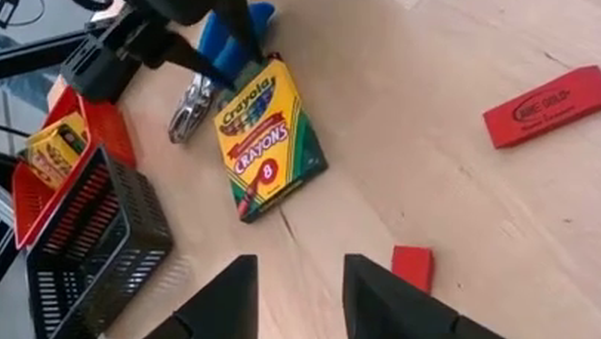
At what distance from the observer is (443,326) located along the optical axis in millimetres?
72

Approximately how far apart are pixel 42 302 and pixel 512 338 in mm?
387

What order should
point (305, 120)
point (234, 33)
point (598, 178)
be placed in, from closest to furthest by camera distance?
point (598, 178), point (305, 120), point (234, 33)

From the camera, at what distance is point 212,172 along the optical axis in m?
0.383

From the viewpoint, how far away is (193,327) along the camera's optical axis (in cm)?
6.7

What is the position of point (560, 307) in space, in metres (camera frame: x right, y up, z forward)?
(0.107, -0.057, 0.206)

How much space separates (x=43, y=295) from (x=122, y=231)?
0.092m

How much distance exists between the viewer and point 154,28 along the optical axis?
0.983ft

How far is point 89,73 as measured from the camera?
28.5cm

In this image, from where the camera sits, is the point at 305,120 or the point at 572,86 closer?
the point at 572,86

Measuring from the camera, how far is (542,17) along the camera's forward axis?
0.249 metres

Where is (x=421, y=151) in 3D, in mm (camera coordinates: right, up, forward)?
(65, 9, 270)

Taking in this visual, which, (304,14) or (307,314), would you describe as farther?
(304,14)

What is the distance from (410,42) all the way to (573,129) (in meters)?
0.107

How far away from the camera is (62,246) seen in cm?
44.8

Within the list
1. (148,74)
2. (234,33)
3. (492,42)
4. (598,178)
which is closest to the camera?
(598,178)

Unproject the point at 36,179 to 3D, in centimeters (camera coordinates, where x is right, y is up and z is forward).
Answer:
(-30.3, -1.1, 52.8)

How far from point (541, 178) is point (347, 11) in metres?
0.175

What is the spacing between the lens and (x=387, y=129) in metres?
0.288

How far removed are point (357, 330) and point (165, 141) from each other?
378mm

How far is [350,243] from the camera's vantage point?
280mm

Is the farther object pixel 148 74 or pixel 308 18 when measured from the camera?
pixel 148 74

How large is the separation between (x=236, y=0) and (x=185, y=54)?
0.161 ft
